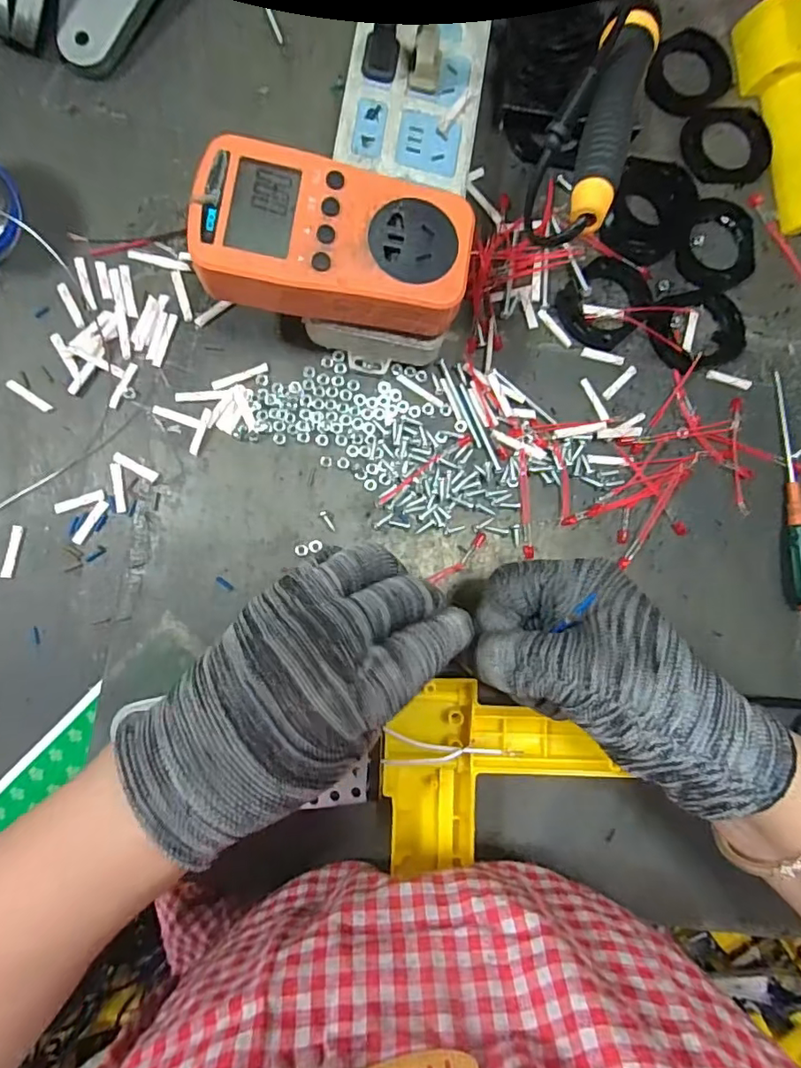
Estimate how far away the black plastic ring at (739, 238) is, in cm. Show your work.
Edge pixels: (715, 197), (715, 292)
Physical span ≈ 6.0 cm
Span in the image = 292 − 197 = 95 px
Focal length ≈ 540 px
Distance = focal length × physical span ÷ span in the image = 540 × 6.0 ÷ 95 = 34.1 cm
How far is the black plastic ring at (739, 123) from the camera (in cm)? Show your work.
Edge pixels: (679, 146), (771, 146)
Physical span ≈ 6.0 cm
Span in the image = 771 − 679 = 92 px
Distance = focal length × physical span ÷ span in the image = 540 × 6.0 ÷ 92 = 35.2 cm
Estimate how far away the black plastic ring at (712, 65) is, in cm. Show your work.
Edge pixels: (688, 27), (688, 116)
Physical span ≈ 5.8 cm
Span in the image = 116 − 27 = 89 px
Distance = focal length × physical span ÷ span in the image = 540 × 5.8 ÷ 89 = 35.2 cm
